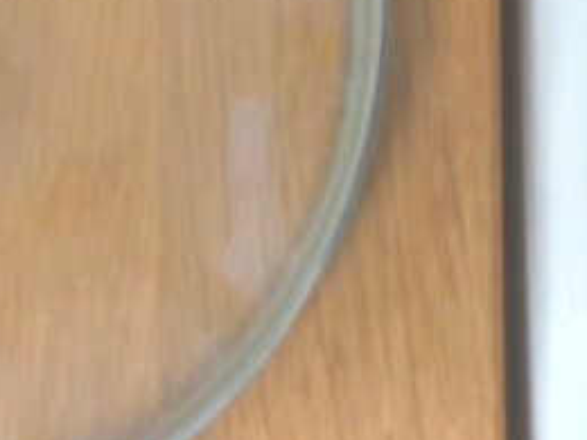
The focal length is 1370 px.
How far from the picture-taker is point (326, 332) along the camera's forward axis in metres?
0.201

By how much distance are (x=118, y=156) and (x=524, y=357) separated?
68 mm

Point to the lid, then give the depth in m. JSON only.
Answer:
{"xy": [3, 201], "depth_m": 0.203}

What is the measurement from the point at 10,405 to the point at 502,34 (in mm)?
92

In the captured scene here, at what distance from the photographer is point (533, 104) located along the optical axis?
208 mm

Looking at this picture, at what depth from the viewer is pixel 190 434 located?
0.651ft

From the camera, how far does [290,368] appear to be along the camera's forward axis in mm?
200

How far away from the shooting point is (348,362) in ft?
0.657

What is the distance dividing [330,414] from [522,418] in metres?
0.029

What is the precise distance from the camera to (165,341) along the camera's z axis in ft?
0.658

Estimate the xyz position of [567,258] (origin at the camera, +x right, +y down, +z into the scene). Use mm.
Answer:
(41, 6, 206)

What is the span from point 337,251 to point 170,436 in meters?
0.037

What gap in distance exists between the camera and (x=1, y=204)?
0.665ft

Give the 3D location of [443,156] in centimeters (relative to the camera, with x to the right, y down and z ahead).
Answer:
(2.2, -0.9, 20.3)

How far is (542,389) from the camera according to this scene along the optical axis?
0.670 ft
